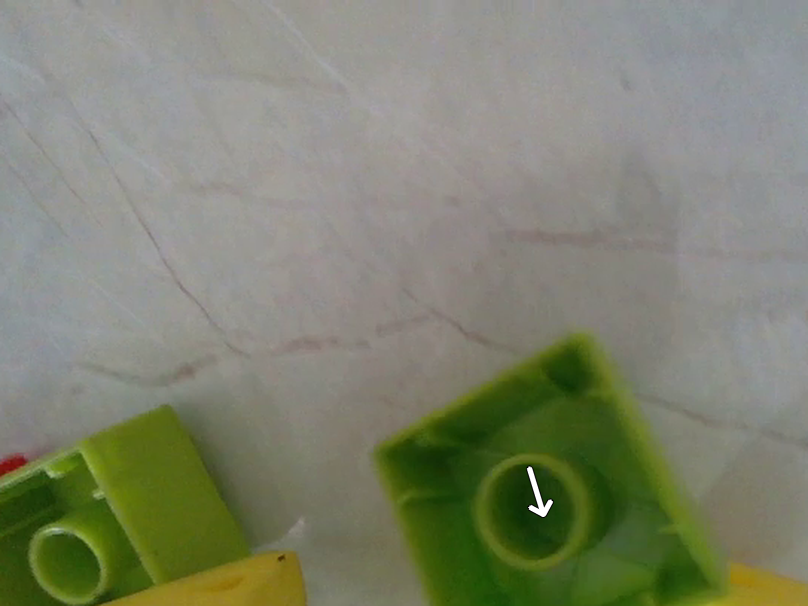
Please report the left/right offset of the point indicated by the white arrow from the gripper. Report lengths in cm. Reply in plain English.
It's 1.0 cm right.

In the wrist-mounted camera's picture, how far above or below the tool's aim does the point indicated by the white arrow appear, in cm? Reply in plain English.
Offset is 1.8 cm up.

